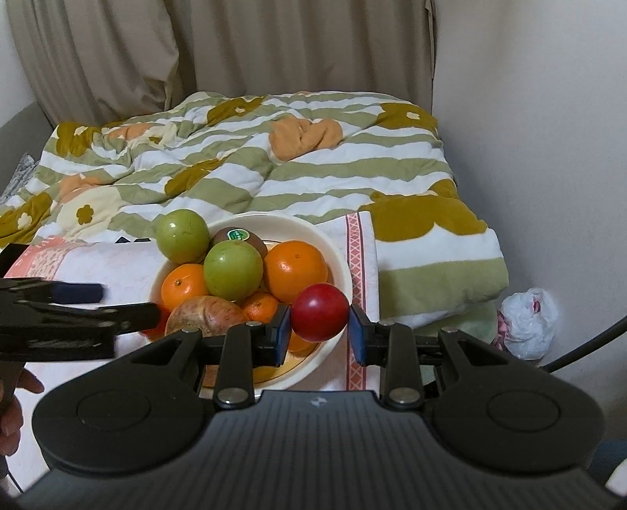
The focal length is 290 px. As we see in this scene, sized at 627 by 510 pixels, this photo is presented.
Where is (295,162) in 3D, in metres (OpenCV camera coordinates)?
(-0.059, -0.215, 0.781)

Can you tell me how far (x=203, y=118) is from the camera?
101.1cm

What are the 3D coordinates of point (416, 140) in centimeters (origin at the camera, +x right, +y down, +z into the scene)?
(28.2, -28.6, 76.9)

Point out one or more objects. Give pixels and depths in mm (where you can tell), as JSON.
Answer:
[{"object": "white plastic bag", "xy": [529, 322], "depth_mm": 483}, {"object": "wall", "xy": [529, 118], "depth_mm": 496}, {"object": "black cable", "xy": [588, 345]}]

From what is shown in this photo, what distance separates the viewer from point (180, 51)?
3.388 ft

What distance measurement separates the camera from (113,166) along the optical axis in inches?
33.35

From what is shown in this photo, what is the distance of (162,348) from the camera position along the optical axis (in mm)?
81

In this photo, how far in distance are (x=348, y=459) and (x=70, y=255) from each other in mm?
508

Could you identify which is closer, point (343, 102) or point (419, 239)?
point (419, 239)

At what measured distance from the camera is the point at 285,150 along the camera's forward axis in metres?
0.785

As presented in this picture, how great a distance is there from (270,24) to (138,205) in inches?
36.80

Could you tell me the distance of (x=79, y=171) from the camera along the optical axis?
0.817m

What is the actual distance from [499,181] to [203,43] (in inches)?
50.80

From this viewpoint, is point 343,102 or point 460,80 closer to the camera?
point 460,80

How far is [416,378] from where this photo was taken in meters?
0.064

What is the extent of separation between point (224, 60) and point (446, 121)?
1.012m

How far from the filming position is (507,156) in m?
0.626

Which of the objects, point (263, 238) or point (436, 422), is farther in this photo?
point (263, 238)
